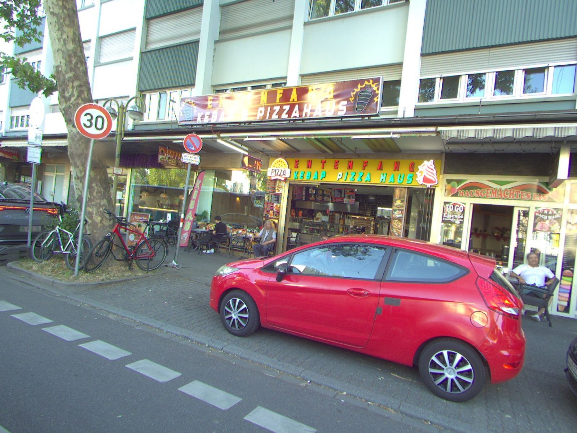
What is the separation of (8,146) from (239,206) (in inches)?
416

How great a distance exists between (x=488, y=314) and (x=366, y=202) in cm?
1265

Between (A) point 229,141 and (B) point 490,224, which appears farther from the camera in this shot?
(B) point 490,224

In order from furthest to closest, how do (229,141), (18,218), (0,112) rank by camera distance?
(0,112)
(229,141)
(18,218)

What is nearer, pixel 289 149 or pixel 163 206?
pixel 289 149

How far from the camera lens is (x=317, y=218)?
47.6 ft

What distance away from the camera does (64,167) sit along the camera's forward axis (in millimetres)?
17222

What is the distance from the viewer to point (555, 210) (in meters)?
7.87

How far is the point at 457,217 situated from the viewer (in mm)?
8773

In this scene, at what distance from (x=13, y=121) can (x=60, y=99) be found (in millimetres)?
17648

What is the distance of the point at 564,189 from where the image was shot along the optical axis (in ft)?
25.7

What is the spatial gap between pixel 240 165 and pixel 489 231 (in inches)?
364

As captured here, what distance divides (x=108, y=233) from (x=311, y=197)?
889 centimetres

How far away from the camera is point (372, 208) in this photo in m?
15.7

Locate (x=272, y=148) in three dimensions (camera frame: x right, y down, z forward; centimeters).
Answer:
(-50, -200, 1091)

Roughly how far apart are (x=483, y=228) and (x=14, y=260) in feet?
45.8

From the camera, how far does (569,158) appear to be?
669 cm

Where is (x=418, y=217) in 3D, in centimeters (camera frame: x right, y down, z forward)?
(458, 5, 1272)

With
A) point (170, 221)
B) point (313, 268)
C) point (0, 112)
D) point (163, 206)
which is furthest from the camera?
point (0, 112)

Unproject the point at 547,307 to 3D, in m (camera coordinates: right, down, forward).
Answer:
(4.72, 1.60, 6.61)

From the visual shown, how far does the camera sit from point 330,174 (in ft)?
33.9

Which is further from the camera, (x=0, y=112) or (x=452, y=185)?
(x=0, y=112)

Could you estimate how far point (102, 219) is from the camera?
22.3 ft
